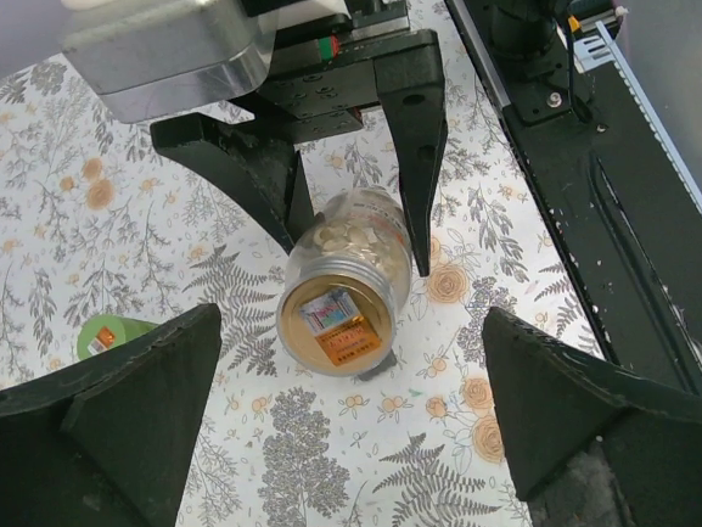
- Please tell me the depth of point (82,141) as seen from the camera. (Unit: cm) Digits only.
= 61.4
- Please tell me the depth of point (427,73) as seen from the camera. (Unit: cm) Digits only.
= 14.3
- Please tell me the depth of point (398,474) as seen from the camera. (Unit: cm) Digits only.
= 43.1
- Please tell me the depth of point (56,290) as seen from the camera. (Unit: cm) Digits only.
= 56.5
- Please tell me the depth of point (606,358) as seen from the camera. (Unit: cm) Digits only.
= 42.0
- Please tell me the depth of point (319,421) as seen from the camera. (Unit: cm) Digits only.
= 45.8
